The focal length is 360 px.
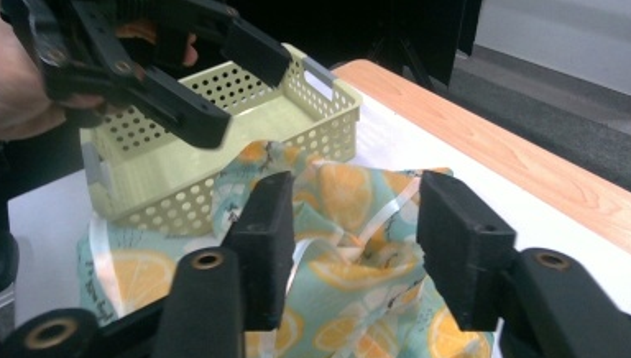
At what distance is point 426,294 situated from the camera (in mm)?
231

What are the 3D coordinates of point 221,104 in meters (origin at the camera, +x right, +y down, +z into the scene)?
(-0.139, -0.111, 0.533)

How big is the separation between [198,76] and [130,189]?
17.6 centimetres

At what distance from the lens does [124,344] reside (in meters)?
0.063

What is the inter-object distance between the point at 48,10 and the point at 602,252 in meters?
0.435

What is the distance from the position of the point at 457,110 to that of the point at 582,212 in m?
0.217

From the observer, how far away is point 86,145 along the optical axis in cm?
40.7

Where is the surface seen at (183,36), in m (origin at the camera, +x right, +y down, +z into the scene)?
(-0.080, -0.087, 0.219)

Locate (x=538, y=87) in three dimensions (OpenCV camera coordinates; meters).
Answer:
(0.961, -0.394, 1.507)

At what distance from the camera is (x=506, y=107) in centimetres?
146.4

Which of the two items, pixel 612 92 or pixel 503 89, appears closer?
pixel 612 92

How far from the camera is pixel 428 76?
147.2 cm

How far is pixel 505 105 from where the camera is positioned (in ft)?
4.823

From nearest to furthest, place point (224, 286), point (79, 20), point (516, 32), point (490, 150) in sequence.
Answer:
point (224, 286) → point (79, 20) → point (490, 150) → point (516, 32)

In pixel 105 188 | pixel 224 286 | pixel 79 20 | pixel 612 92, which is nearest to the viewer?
pixel 224 286

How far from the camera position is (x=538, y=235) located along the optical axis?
341mm

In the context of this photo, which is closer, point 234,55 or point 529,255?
point 529,255

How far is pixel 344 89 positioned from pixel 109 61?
0.992 feet

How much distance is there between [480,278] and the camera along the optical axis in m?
0.073

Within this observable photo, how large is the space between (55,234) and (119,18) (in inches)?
13.51

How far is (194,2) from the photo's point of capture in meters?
0.200

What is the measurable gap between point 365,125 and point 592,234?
286 mm

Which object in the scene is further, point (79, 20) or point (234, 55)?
point (234, 55)
